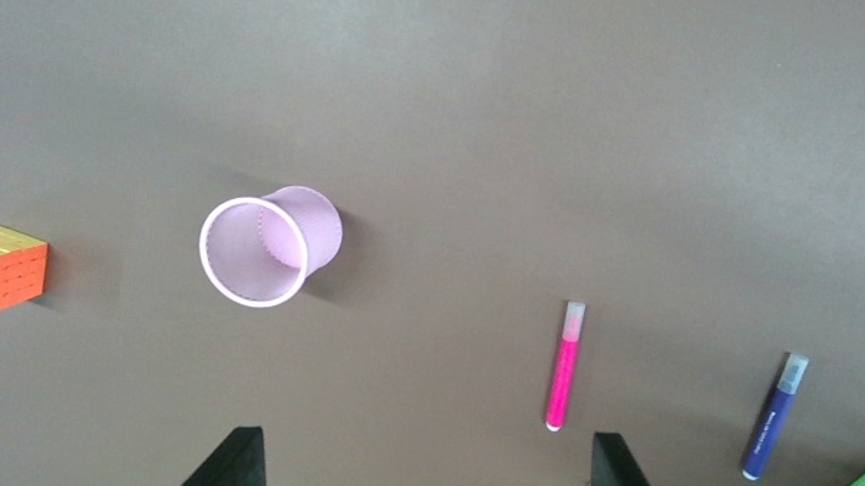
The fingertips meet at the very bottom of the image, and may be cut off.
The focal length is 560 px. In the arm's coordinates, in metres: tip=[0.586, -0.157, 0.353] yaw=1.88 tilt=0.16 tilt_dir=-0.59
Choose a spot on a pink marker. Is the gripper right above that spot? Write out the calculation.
Pink marker: pixel (565, 363)
Going straight down, the gripper lands at: (501, 249)
Gap right in the image ≈ 0.061 m
Gap up in the image ≈ -0.109 m
Image right, in the arm's axes = (cos(yaw), sin(yaw)) = (cos(1.88), sin(1.88)) = (-0.304, 0.953)
Image up, in the arm's axes = (-sin(yaw), cos(yaw)) = (-0.953, -0.304)
Move = gap right × image right + gap up × image up = 0.061 × (-0.304, 0.953) + (-0.109) × (-0.953, -0.304) = (0.085, 0.091) m
Goal = tip + move = (0.586, -0.157) + (0.085, 0.091) = (0.671, -0.066) m
Length of the move = √(0.085² + 0.091²) = 0.125 m
Lined up (within 0.02 m)? 0.125 ≥ 0.02, so no
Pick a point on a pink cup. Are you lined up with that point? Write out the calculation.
Pink cup: pixel (263, 243)
Going straight down, the gripper lands at: (501, 249)
Gap right in the image ≈ -0.225 m
Gap up in the image ≈ 0.008 m
Image right, in the arm's axes = (cos(yaw), sin(yaw)) = (cos(1.88), sin(1.88)) = (-0.304, 0.953)
Image up, in the arm's axes = (-sin(yaw), cos(yaw)) = (-0.953, -0.304)
Move = gap right × image right + gap up × image up = -0.225 × (-0.304, 0.953) + 0.008 × (-0.953, -0.304) = (0.061, -0.217) m
Goal = tip + move = (0.586, -0.157) + (0.061, -0.217) = (0.647, -0.374) m
Length of the move = √(0.061² + (-0.217)²) = 0.225 m
Lined up (within 0.02 m)? 0.225 ≥ 0.02, so no
